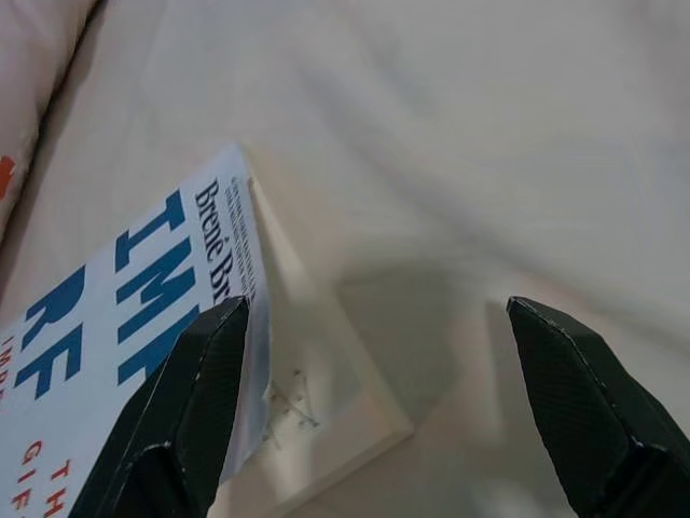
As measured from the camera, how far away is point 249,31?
239 millimetres

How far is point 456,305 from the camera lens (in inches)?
5.29

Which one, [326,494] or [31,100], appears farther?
[31,100]

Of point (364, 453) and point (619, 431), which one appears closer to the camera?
point (619, 431)

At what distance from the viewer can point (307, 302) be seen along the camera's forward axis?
0.153 m

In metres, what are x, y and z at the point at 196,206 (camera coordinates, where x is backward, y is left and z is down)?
(-0.191, 0.064, -0.021)

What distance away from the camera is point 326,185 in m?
0.175

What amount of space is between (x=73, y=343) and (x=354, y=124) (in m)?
0.144

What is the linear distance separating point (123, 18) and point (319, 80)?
0.193 metres

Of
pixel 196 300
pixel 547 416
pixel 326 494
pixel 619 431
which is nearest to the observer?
pixel 619 431

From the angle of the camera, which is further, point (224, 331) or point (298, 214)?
point (298, 214)

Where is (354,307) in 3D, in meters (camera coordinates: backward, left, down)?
(-0.147, -0.003, 0.017)

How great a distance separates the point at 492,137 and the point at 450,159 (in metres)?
0.016

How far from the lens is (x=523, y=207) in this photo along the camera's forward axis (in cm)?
14.0

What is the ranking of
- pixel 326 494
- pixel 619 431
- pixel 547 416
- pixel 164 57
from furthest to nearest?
pixel 164 57
pixel 326 494
pixel 547 416
pixel 619 431

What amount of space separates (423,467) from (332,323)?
51mm

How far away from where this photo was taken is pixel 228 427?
0.088m

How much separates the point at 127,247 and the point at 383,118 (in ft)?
0.413

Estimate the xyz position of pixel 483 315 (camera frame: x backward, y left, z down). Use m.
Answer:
(-0.130, -0.041, 0.018)

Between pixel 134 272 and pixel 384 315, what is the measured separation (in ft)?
0.366

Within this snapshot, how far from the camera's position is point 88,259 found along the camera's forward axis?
0.681 feet

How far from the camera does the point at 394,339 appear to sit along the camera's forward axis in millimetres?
137

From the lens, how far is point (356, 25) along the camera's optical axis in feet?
0.682
